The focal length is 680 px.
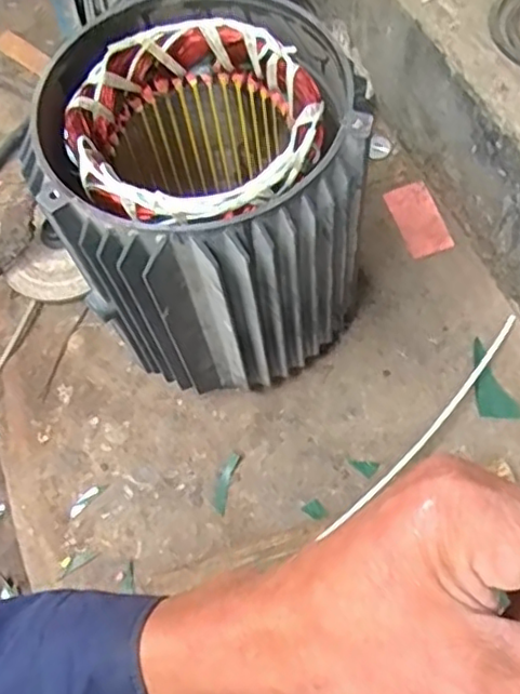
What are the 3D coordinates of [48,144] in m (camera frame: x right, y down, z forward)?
(-0.153, -0.146, 0.491)

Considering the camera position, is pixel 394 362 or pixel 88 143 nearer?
pixel 88 143

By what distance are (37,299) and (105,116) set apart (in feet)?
0.90

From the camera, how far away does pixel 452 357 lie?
0.67m

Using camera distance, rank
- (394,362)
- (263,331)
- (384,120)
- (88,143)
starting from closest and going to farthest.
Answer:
(88,143) < (263,331) < (394,362) < (384,120)

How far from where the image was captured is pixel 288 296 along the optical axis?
523 mm

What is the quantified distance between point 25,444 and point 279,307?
31.9 centimetres

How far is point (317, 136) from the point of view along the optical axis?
0.47 meters

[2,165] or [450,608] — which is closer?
[450,608]

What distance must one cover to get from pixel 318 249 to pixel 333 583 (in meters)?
0.33

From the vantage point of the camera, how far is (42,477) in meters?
0.65

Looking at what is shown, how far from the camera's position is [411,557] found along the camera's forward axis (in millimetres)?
188

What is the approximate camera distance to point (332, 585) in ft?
0.65

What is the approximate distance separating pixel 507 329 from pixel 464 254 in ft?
0.32

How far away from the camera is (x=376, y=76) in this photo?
2.516ft

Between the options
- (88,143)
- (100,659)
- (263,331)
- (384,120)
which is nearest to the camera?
(100,659)

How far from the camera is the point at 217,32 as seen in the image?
51.4 cm

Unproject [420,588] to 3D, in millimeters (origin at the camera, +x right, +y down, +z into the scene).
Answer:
(44, 67, 186)

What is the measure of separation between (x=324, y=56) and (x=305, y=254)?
149 millimetres

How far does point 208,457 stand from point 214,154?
0.28 metres

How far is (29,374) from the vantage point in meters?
0.71

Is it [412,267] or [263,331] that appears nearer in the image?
[263,331]

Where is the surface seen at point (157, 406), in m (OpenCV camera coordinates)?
(-0.101, 0.059, 0.669)
